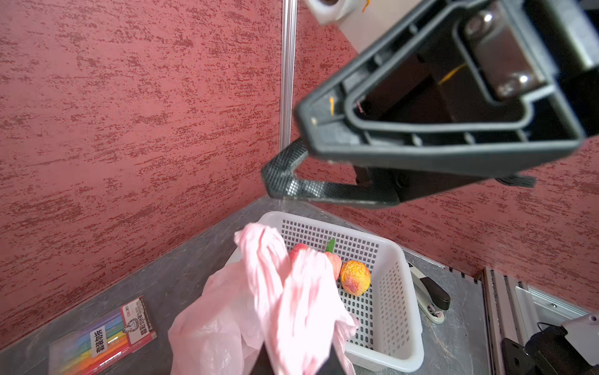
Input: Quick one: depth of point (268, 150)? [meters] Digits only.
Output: 0.806
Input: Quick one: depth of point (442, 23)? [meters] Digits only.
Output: 0.065
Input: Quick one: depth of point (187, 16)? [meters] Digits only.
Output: 0.444
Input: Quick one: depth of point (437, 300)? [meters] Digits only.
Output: 0.446
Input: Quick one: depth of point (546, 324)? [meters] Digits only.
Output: 0.465
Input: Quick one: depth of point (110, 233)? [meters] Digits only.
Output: 0.452
